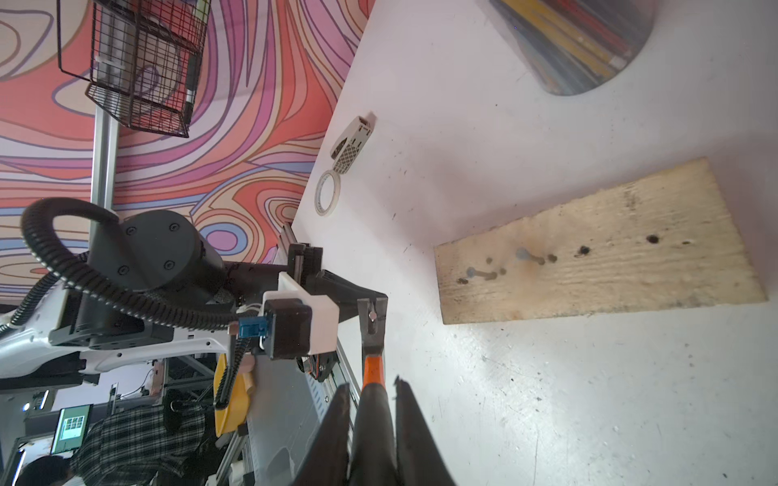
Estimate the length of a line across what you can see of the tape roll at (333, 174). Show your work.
Real size ~ 9.5 cm
Opposite edges: (323, 215), (331, 170)
Size in the image = sqrt((331 - 323)**2 + (215 - 170)**2) = 46 px
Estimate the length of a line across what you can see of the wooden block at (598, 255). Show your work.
Real size ~ 8.0 cm
Opposite edges: (593, 194), (603, 312)
Size in the image = sqrt((603 - 593)**2 + (312 - 194)**2) = 118 px
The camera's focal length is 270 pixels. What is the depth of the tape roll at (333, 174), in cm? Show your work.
Depth = focal length * real size / size in the image = 270 * 9.5 / 46 = 55.8 cm
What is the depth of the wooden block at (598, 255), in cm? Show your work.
Depth = focal length * real size / size in the image = 270 * 8.0 / 118 = 18.3 cm
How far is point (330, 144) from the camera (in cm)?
62.7
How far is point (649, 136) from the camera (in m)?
0.211
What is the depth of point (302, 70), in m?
0.573
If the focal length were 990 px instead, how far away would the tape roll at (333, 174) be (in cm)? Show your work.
Depth = focal length * real size / size in the image = 990 * 9.5 / 46 = 204.5 cm
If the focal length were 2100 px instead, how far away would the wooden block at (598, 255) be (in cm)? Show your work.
Depth = focal length * real size / size in the image = 2100 * 8.0 / 118 = 142.4 cm
